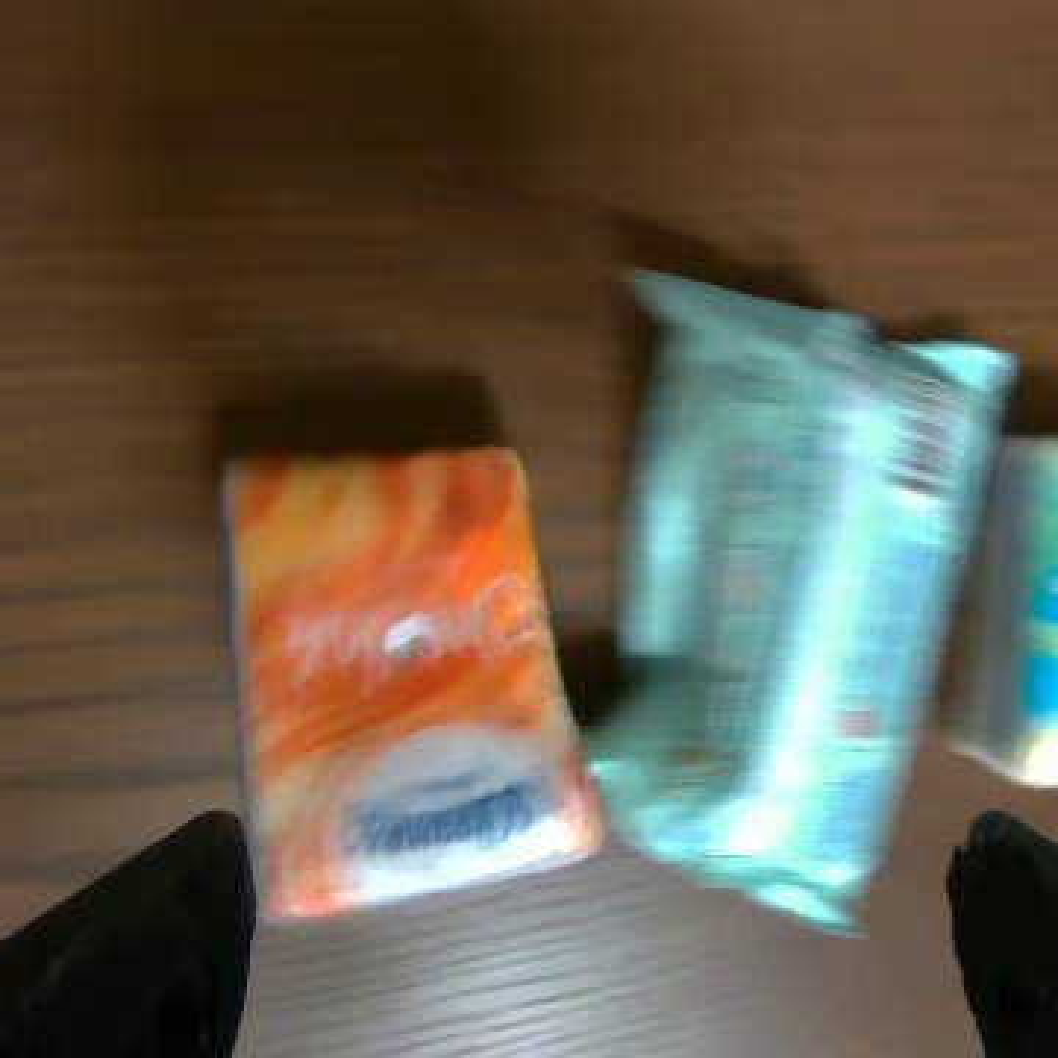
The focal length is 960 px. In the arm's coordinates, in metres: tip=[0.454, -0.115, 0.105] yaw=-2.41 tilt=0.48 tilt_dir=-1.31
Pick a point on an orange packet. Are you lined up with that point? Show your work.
Orange packet: at (421, 794)
Going straight down, the gripper lands at: (500, 721)
Error right in the picture: about -0.012 m
Error up in the picture: about -0.011 m
Picture right, in the arm's axes = (cos(yaw), sin(yaw)) = (cos(-2.41), sin(-2.41)) = (-0.744, -0.668)
Picture up, in the arm's axes = (-sin(yaw), cos(yaw)) = (0.668, -0.744)
Move = error right * picture right + error up * picture up = -0.012 * (-0.744, -0.668) + (-0.011) * (0.668, -0.744) = (0.002, 0.016) m
Goal = tip + move = (0.454, -0.115) + (0.002, 0.016) = (0.456, -0.099) m
Length of the move = sqrt(0.002^2 + 0.016^2) = 0.016 m
Lined up (within 0.02 m)? 0.016 < 0.02, so yes
